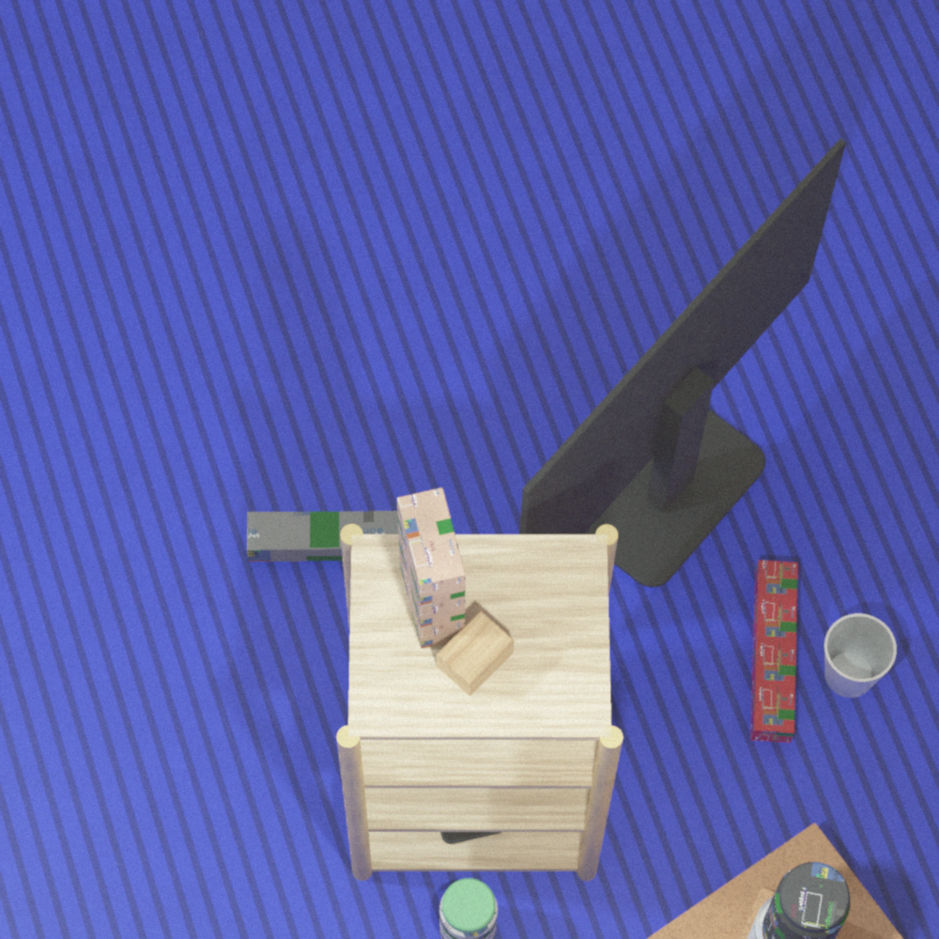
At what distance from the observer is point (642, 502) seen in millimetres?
3173

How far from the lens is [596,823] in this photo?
110.14 inches

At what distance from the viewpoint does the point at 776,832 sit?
3.032 meters

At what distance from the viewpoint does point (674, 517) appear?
124.64 inches

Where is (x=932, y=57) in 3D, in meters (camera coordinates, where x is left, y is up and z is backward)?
(-0.572, 0.508, -3.420)

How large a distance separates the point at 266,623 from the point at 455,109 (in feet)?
2.297

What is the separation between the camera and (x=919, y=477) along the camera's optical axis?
3.199 meters

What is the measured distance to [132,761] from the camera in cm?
305.7

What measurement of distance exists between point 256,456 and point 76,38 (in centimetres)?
61.0

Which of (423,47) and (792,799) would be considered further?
(423,47)

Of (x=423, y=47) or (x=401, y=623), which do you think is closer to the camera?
(x=401, y=623)

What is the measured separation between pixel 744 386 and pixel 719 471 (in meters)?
0.118

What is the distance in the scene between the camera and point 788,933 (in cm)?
263.3

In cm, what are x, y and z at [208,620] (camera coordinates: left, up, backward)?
(29.4, -17.0, -312.3)

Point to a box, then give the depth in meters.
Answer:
(309, 533), 3.125 meters

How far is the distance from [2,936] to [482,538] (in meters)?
0.753

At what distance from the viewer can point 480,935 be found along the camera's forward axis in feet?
9.495

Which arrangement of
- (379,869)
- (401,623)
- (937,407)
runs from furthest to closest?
(937,407) → (379,869) → (401,623)
